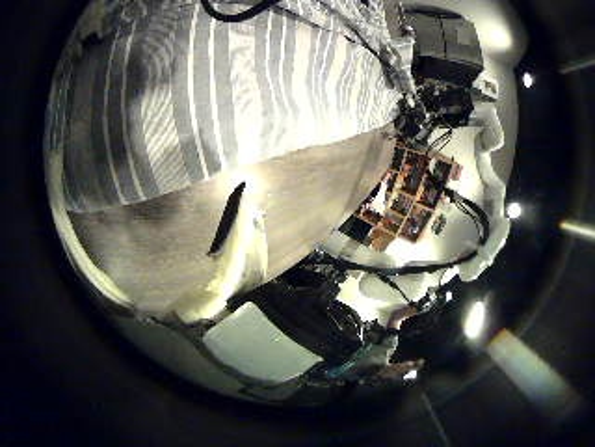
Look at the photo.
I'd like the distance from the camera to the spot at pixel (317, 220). 10.4 inches
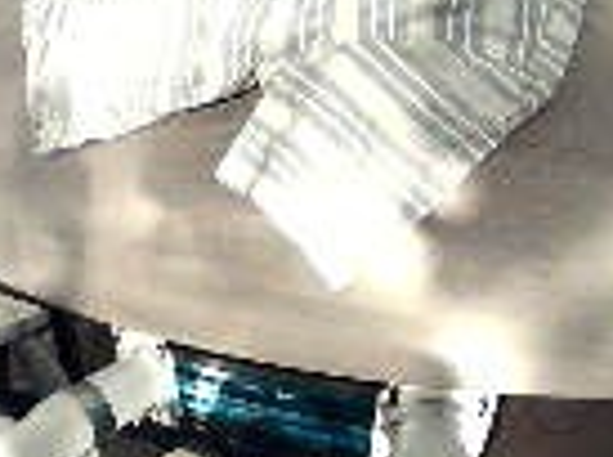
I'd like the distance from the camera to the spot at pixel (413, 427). 13.1 inches
